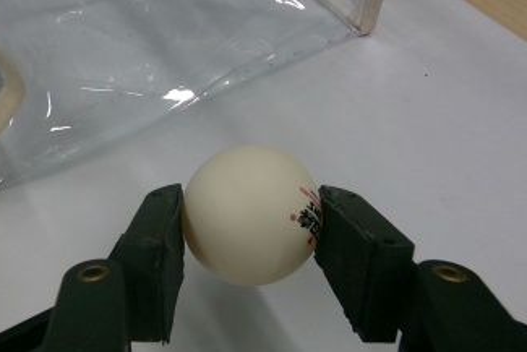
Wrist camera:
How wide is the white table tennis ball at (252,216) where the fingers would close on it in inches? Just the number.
1.3

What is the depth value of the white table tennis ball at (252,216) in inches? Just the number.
3.0

